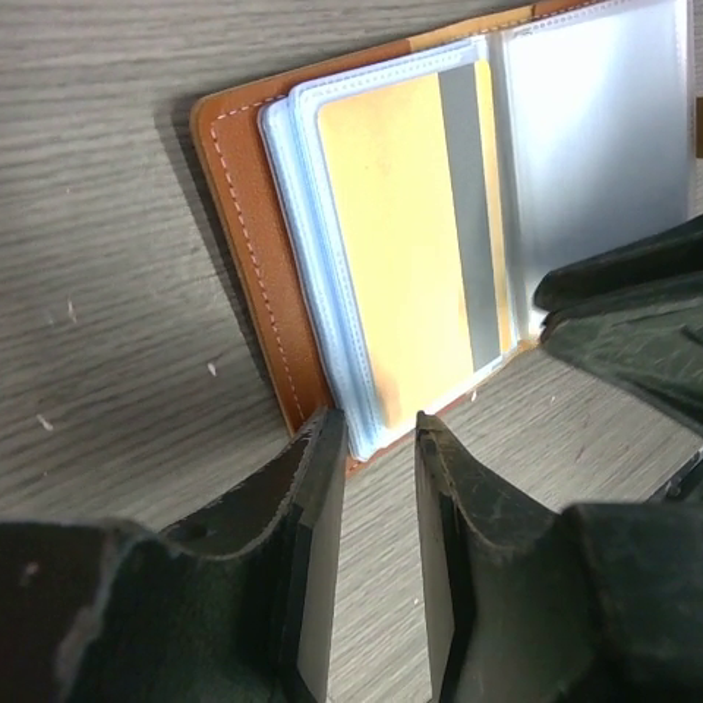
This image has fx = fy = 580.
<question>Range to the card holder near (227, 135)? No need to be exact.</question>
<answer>roughly 113 mm</answer>
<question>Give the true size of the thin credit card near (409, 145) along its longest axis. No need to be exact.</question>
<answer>roughly 86 mm</answer>
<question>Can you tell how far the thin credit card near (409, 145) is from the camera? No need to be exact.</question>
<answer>roughly 136 mm</answer>
